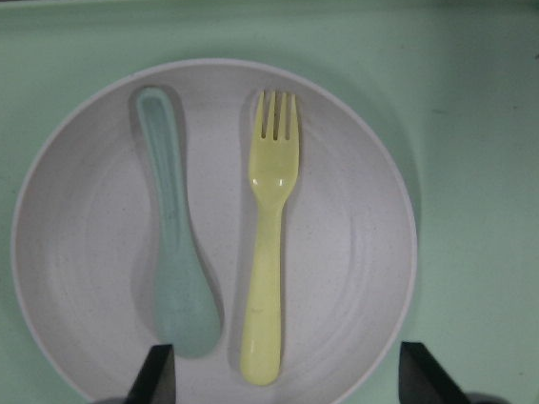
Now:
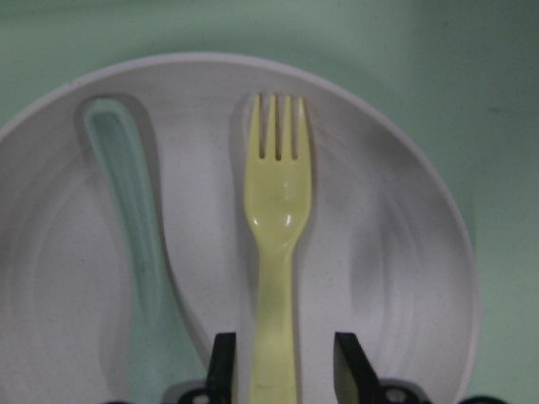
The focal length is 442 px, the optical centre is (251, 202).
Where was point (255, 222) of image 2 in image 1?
[255, 182]
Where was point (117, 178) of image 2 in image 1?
[155, 147]
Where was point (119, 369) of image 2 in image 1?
[146, 295]
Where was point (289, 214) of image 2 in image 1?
[281, 180]
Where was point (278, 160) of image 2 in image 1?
[275, 139]
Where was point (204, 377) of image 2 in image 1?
[211, 302]
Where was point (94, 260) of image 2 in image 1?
[133, 210]
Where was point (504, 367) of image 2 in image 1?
[439, 308]
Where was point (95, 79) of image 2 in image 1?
[149, 73]
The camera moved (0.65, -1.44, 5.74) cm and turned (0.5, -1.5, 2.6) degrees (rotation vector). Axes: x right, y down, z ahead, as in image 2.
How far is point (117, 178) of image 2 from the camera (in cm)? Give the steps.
Same point in image 1: (155, 147)
Lens distortion: small
Corrected for the turn = (155, 147) rotated by (-0.5, 1.5, -2.6) degrees = (165, 155)
Disparity in x = 165 - 117 = 48 px
Pixels from centre = 165 - 251 = -86 px
Depth = (focal length * move right - pixels from centre * move ahead) / disparity = (442 * 0.65 - (-86) * 5.74) / 48 = (287.3 - (-493.64)) / 48 = 780.94 / 48 = 16.3 cm
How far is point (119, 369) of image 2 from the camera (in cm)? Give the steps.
Same point in image 1: (146, 295)
Lens distortion: small
Corrected for the turn = (146, 295) rotated by (-0.5, 1.5, -2.6) degrees = (162, 303)
Disparity in y = 303 - 369 = -66 px
Pixels from centre = 303 - 202 = 101 px
Depth = (focal length * move down - pixels from centre * move ahead) / disparity = (442 * (-1.44) - 101 * 5.74) / (-66) = (-636.48 - 579.74) / (-66) = -1216.22 / (-66) = 18.4 cm
